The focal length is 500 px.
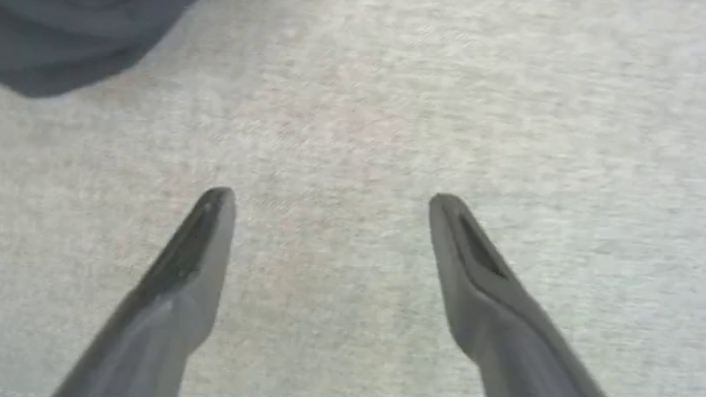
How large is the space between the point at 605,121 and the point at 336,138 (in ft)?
0.236

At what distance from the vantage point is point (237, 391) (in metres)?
0.145

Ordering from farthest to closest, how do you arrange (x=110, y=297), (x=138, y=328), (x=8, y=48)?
(x=110, y=297) → (x=8, y=48) → (x=138, y=328)

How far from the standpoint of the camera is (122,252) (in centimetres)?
13.6

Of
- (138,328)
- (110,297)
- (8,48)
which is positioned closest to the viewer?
(138,328)

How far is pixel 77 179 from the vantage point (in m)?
0.131

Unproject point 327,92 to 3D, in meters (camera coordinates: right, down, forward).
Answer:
(-0.007, -0.029, 0.132)

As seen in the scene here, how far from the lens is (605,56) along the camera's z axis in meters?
0.133

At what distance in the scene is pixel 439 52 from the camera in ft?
0.432

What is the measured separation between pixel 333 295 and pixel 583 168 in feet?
0.252

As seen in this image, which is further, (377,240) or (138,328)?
(377,240)

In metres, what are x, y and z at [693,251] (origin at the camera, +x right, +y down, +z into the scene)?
(0.095, 0.015, 0.147)

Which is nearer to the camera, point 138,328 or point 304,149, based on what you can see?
point 138,328

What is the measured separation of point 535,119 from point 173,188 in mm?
100

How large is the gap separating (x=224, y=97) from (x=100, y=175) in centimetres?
4.1

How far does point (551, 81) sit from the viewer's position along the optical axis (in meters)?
0.134

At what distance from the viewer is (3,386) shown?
14.0 centimetres

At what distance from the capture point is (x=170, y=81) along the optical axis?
12.9cm

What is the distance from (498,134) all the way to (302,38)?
59mm

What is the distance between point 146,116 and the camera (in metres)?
0.130

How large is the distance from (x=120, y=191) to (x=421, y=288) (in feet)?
0.290

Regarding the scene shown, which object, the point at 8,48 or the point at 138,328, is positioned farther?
the point at 8,48

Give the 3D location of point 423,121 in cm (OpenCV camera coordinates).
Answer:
(1.9, -2.1, 13.5)
